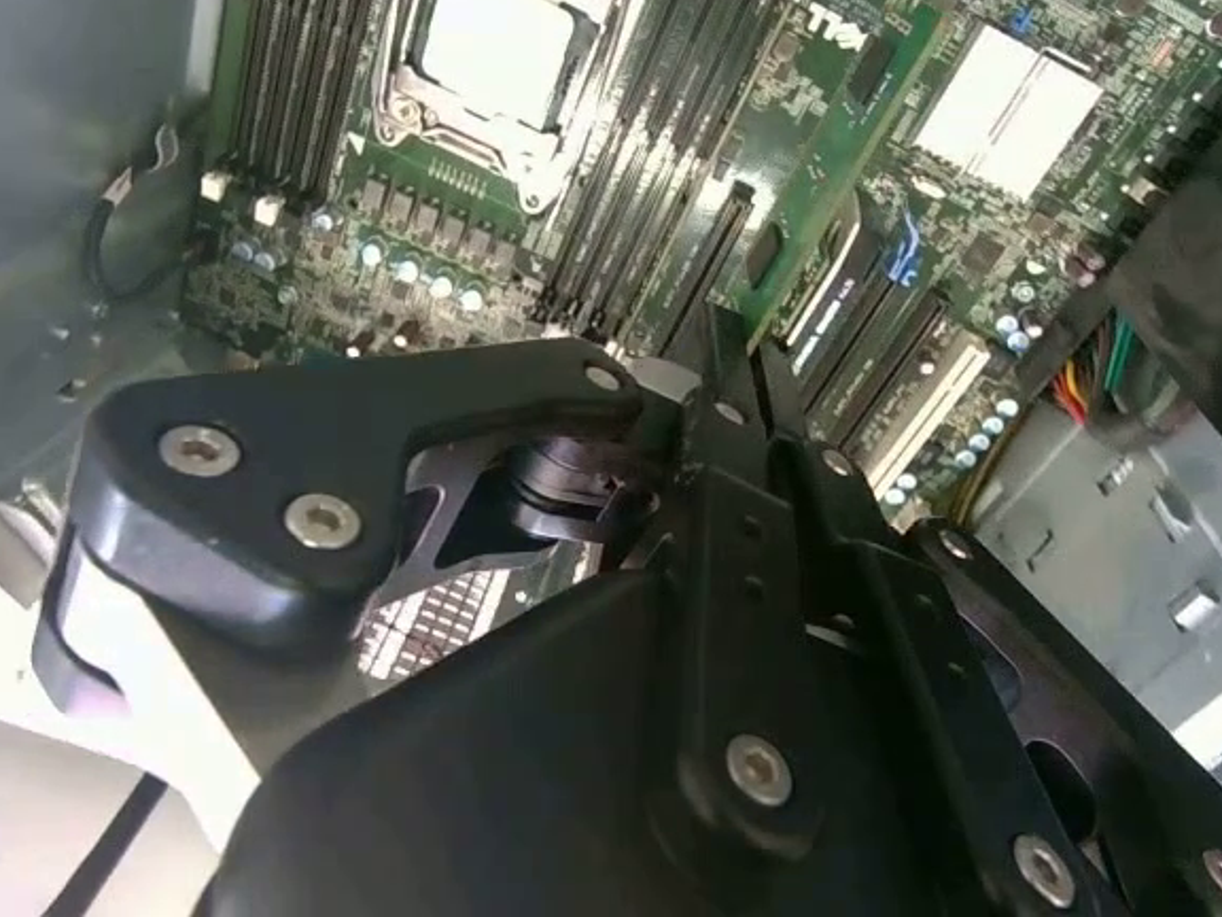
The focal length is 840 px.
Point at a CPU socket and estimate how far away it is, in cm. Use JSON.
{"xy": [514, 9], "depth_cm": 26.7}
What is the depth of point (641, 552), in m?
0.10
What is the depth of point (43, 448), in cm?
24.4
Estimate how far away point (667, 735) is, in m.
0.07
